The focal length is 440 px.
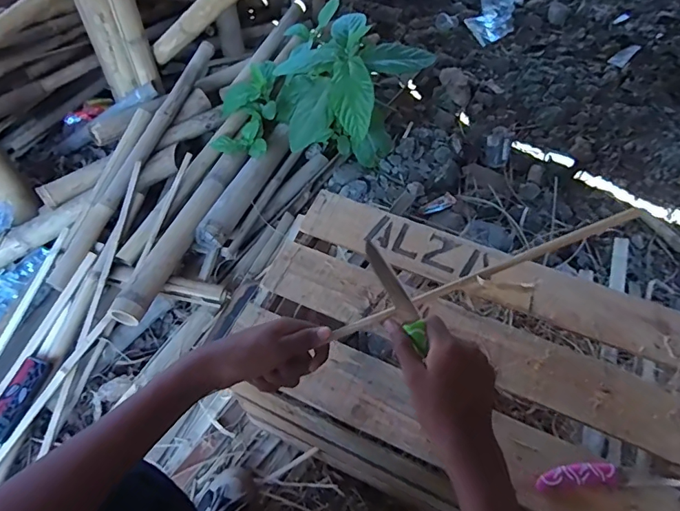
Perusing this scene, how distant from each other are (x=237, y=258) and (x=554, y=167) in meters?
1.00

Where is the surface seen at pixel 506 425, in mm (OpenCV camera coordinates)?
(209, 213, 575)

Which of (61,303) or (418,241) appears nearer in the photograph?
(418,241)

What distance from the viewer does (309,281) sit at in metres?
0.67

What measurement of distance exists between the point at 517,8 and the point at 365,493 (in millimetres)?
1974

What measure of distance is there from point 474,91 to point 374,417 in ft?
4.28

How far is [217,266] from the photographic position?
1096mm

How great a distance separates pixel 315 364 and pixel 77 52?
4.615ft

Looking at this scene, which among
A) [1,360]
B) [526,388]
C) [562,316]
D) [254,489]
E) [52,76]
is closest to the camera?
[526,388]

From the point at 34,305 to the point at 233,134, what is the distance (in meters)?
0.69

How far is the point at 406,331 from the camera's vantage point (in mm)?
438

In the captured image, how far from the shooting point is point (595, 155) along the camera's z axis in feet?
4.61

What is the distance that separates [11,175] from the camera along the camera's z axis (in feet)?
3.81

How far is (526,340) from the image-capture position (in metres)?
0.63

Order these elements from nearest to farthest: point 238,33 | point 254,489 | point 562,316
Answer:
point 562,316
point 254,489
point 238,33

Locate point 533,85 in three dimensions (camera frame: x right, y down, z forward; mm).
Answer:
(689, -606, 1592)

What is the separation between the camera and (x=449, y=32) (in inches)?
70.71

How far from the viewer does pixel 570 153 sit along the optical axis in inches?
55.75

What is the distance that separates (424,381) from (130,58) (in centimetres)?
130.6

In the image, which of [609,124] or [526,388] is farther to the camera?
[609,124]

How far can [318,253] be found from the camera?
696 millimetres

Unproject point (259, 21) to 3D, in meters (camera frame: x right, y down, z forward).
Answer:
(-0.354, -1.024, 1.884)

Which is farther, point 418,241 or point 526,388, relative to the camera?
point 418,241
